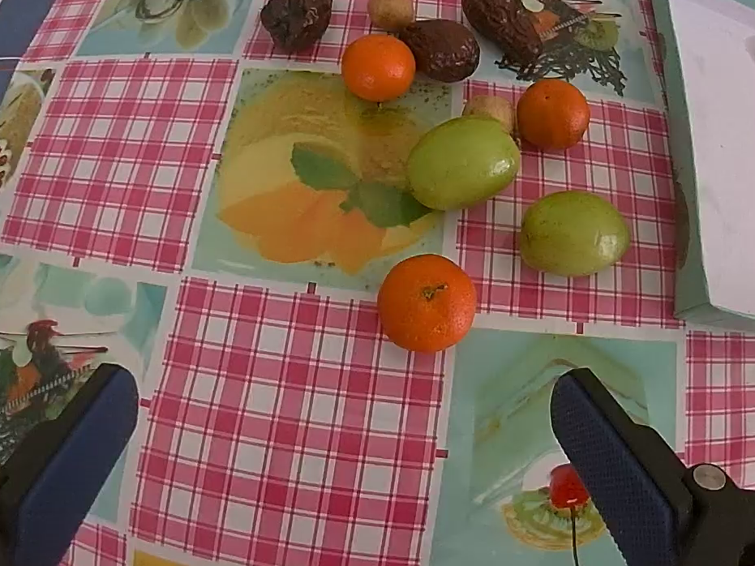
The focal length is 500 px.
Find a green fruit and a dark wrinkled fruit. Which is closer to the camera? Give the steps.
Green fruit: pixel (464, 158), depth ~ 20.0 cm
Dark wrinkled fruit: pixel (298, 15), depth ~ 24.1 cm
Depths: 20.0 < 24.1
Answer: green fruit
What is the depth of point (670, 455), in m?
0.067
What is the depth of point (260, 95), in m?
0.256
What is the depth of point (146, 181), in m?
0.242
